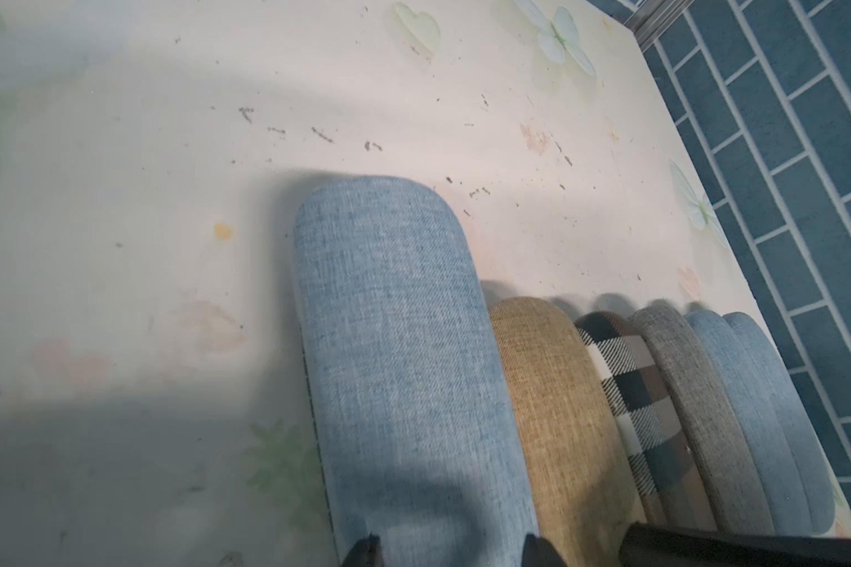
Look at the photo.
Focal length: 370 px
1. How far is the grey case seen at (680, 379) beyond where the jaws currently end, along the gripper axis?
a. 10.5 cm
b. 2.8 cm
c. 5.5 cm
a
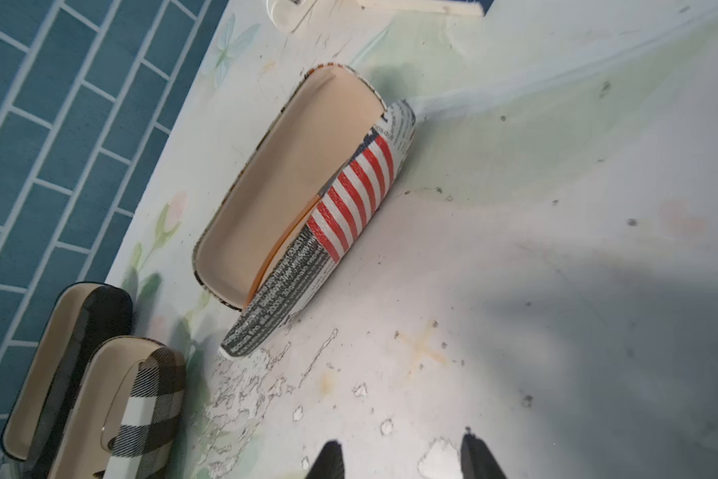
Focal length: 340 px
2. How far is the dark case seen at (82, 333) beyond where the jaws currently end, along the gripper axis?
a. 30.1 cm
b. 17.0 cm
b
